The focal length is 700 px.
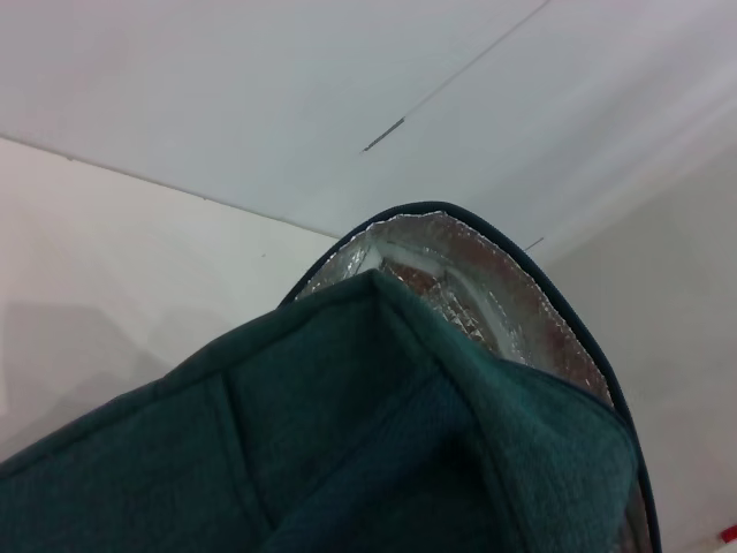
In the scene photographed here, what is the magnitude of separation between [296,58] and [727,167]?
123.2 cm

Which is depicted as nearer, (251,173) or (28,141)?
(28,141)

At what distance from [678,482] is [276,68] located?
4.498ft

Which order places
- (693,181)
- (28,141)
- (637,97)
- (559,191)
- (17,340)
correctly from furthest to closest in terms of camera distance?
(693,181), (559,191), (637,97), (28,141), (17,340)

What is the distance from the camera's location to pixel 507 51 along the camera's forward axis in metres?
0.571

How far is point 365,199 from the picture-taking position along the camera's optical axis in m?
0.714

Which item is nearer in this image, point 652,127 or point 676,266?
point 652,127

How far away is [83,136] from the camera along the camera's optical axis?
426mm

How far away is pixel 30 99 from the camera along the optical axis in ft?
1.246

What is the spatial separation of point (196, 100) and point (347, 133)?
0.514 ft

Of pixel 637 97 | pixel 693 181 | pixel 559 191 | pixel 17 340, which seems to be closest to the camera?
pixel 17 340

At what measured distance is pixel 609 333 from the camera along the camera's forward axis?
1.509m

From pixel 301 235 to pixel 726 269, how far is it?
1073 millimetres

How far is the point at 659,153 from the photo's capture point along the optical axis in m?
1.108

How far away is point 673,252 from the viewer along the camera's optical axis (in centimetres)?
145.9

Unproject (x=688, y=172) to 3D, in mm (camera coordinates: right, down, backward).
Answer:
(638, -210, -1383)

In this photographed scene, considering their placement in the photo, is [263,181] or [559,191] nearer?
[263,181]

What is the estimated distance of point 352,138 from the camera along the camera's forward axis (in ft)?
1.913

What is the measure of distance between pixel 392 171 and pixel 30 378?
43.2 centimetres

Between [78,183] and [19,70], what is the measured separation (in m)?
0.088

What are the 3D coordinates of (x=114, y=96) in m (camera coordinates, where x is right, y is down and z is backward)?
(-0.142, -0.106, -0.407)

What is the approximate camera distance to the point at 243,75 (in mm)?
442

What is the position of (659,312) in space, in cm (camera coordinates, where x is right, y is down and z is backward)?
(62.1, 6.9, -147.6)
